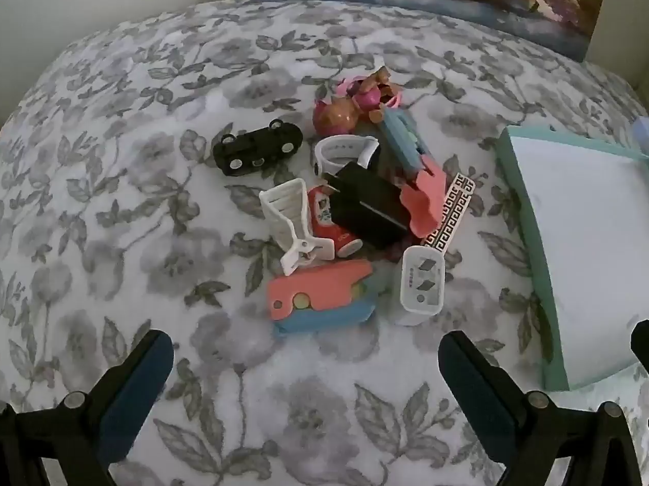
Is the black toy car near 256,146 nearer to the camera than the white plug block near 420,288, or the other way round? white plug block
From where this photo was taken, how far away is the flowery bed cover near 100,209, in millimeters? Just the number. 266
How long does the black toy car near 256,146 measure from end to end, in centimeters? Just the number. 8
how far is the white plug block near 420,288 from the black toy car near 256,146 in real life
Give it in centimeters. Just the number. 17
